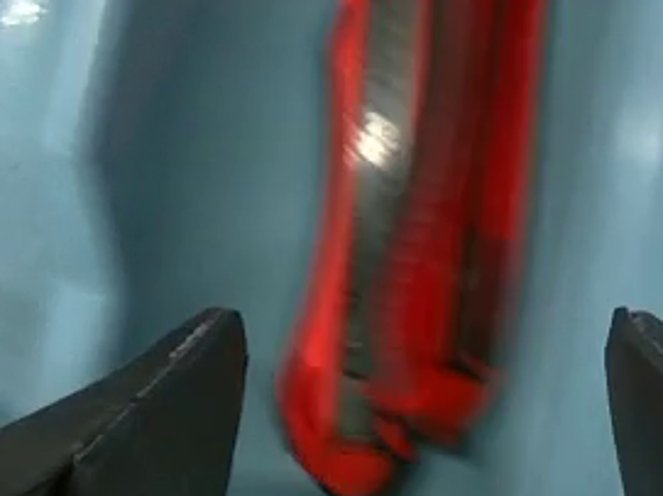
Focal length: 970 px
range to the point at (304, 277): 259 mm.
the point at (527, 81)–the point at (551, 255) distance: 45 mm.
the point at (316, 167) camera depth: 260 mm.
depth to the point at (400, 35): 247 mm.
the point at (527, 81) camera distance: 241 mm.
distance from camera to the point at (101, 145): 217 mm.
